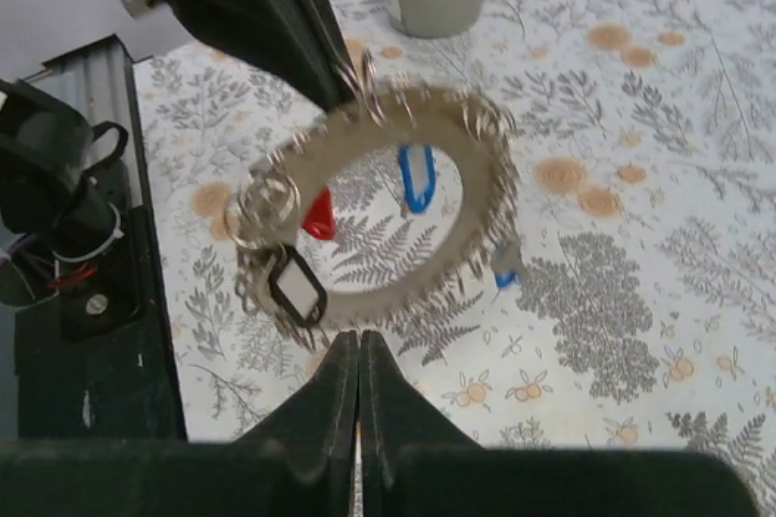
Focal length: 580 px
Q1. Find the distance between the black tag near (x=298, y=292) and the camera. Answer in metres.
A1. about 0.250 metres

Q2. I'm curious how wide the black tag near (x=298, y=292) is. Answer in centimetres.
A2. about 2.0 centimetres

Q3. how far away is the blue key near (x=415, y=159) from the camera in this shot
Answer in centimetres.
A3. about 24.7 centimetres

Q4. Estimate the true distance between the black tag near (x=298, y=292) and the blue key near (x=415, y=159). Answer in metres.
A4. about 0.076 metres

